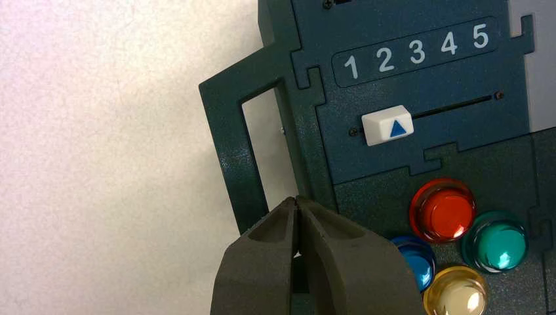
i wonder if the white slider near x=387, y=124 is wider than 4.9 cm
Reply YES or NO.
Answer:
NO
